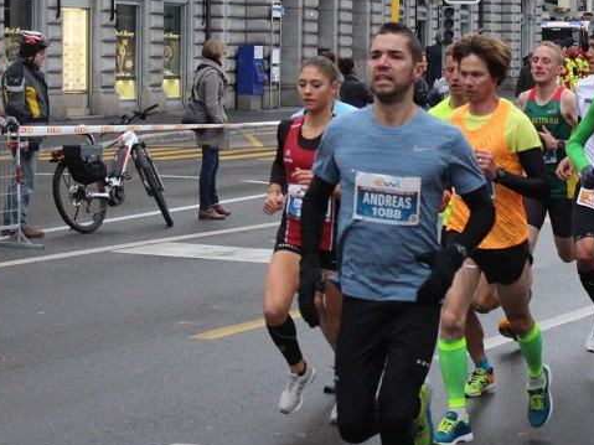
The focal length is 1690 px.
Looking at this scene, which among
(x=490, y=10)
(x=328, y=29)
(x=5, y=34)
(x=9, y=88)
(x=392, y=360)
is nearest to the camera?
(x=392, y=360)

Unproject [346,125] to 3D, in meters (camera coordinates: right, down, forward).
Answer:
(0.18, -0.35, 6.12)

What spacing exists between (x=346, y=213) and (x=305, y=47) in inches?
1721

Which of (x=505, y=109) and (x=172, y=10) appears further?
(x=172, y=10)

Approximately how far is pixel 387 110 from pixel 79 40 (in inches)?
1318

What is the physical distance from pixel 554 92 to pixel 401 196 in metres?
5.04

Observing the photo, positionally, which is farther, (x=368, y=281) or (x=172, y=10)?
(x=172, y=10)

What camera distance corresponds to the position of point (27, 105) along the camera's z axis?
15.8 m

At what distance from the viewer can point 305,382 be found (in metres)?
8.13

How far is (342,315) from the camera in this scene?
5.94m

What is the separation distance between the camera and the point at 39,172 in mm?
23713

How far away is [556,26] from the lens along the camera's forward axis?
78.1 metres

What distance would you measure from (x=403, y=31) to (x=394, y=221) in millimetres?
839

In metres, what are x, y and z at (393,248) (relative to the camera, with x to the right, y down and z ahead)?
(0.34, 0.09, 5.90)

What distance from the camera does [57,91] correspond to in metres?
37.7

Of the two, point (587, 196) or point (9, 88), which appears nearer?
point (587, 196)

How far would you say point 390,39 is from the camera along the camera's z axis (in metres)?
6.16

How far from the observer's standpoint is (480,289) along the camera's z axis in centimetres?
888

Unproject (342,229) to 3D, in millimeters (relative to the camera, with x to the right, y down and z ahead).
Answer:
(164, 26, 6042)

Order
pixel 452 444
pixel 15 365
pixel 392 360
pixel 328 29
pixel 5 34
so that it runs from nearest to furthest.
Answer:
pixel 392 360 < pixel 452 444 < pixel 15 365 < pixel 5 34 < pixel 328 29

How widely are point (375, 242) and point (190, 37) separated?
3846 centimetres

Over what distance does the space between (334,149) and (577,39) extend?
65.6 metres

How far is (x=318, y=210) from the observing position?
615cm
